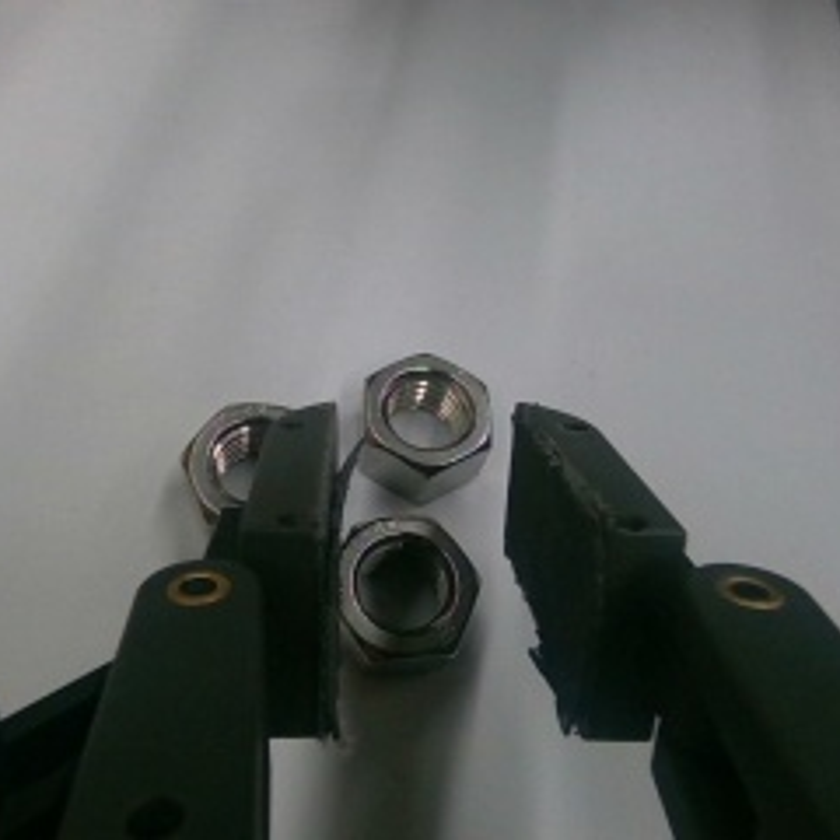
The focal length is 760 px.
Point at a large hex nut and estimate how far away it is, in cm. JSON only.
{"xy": [222, 446], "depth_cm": 11.6}
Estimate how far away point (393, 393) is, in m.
0.127
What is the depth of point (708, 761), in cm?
6.3
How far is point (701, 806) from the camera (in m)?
0.063
